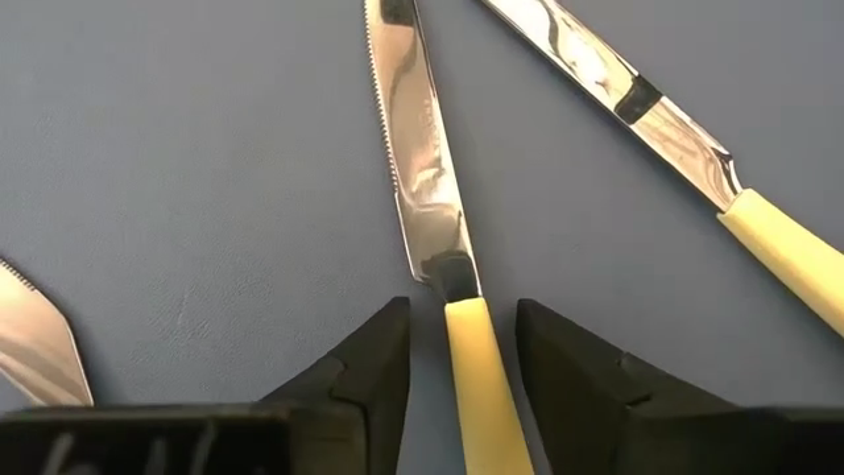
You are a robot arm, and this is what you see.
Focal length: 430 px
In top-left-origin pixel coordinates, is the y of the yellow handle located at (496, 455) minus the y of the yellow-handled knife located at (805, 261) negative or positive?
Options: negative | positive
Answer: positive
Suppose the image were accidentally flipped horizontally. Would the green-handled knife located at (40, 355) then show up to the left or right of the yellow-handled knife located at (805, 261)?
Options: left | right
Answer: right
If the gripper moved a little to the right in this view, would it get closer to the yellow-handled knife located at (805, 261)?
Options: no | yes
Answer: yes
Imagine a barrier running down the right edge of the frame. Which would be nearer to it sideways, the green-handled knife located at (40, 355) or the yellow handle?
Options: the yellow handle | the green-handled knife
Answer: the yellow handle
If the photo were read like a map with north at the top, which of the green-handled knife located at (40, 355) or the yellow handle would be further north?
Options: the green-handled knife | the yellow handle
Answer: the green-handled knife
